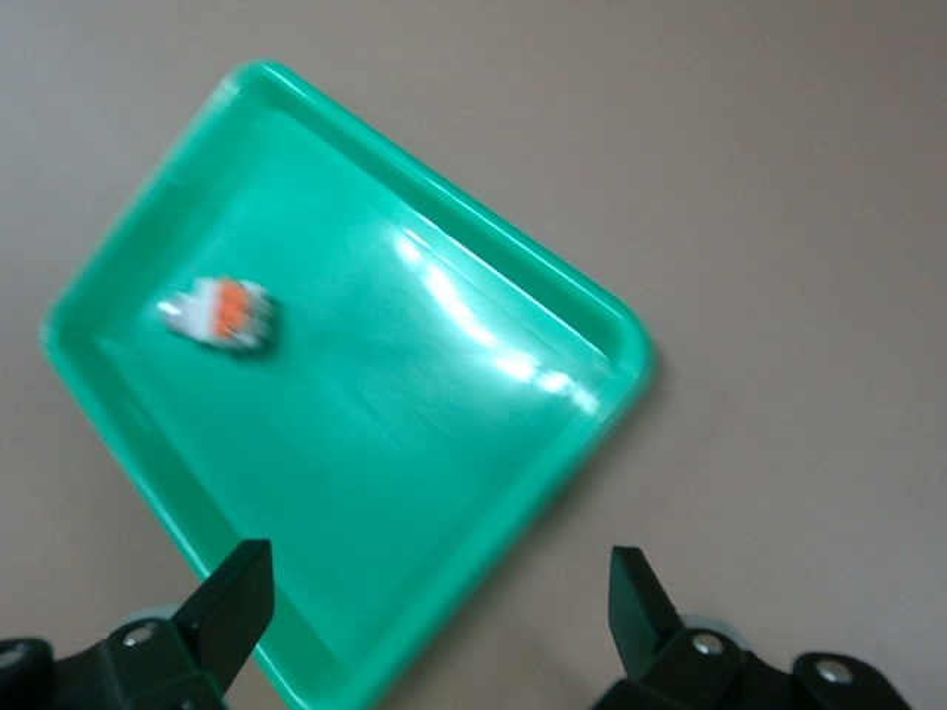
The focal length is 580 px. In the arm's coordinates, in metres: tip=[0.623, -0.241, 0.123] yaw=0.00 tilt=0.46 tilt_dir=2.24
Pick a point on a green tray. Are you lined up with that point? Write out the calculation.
Green tray: pixel (592, 305)
Going straight down, the gripper lands at: (534, 552)
Gap right in the picture ≈ 0.039 m
Gap up in the picture ≈ 0.114 m
Picture right, in the arm's axes = (cos(yaw), sin(yaw)) = (cos(0.00), sin(0.00)) = (1.000, 0.000)
Picture up, in the arm's axes = (-sin(yaw), cos(yaw)) = (0.000, 1.000)
Move = gap right × picture right + gap up × picture up = 0.039 × (1.000, 0.000) + 0.114 × (0.000, 1.000) = (0.039, 0.114) m
Target = tip + move = (0.623, -0.241) + (0.039, 0.114) = (0.662, -0.127) m
Distance to move = √(0.039² + 0.114²) = 0.120 m
Lined up (within 0.02 m)? 0.120 ≥ 0.02, so no
